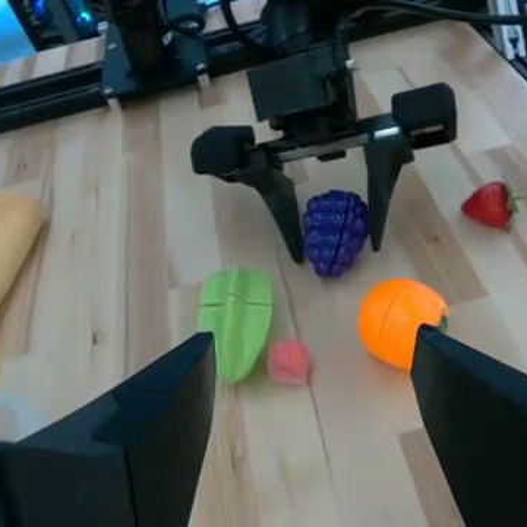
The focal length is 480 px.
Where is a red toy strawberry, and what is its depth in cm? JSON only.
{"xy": [488, 207], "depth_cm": 34.2}
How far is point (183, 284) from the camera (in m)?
0.370
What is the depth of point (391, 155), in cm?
31.5
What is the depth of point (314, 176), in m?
0.422
